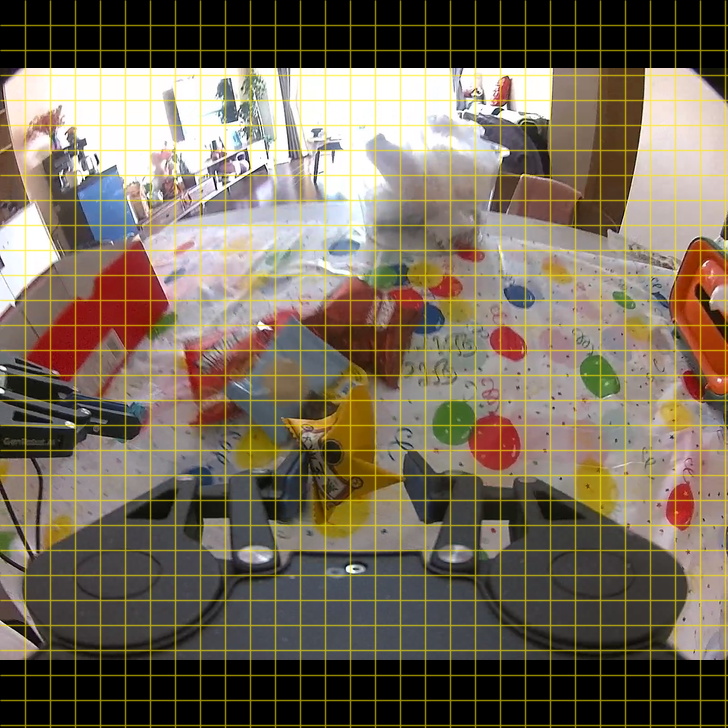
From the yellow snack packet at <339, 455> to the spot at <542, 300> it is 34 cm.
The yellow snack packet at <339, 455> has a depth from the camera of 13 cm.
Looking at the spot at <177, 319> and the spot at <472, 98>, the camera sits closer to the spot at <177, 319>.
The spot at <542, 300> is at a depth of 35 cm.
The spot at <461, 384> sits 28 cm from the camera.
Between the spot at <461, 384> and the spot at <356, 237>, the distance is 31 cm.
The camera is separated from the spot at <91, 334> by 28 cm.
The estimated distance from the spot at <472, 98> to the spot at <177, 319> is 463 cm.
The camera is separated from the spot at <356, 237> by 48 cm.
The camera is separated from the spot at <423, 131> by 32 cm.
